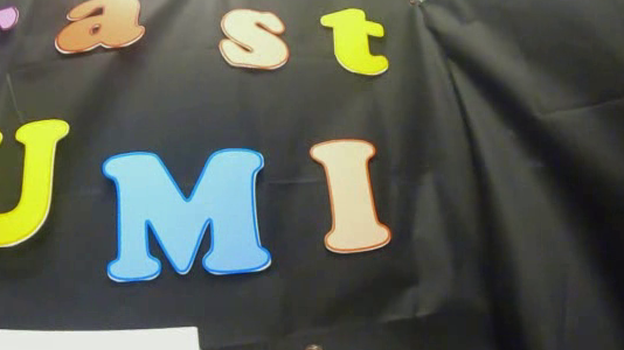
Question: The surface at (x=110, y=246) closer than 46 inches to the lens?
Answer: yes

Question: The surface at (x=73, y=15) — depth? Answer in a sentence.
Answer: The camera is separated from the surface at (x=73, y=15) by 30.6 inches.

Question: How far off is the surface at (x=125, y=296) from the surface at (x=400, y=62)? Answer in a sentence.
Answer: The segment joining the surface at (x=400, y=62) and the surface at (x=125, y=296) has a length of 38.8 inches.

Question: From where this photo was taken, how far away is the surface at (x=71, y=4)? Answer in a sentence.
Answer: The surface at (x=71, y=4) lies at roughly 31.0 inches from the camera.

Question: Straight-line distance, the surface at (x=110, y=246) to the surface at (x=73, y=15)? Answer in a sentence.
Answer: A straight line from the surface at (x=110, y=246) to the surface at (x=73, y=15) would be 28.4 inches long.

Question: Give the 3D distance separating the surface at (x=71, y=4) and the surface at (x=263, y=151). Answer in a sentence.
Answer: The 3D distance between the surface at (x=71, y=4) and the surface at (x=263, y=151) comes to 29.1 inches.

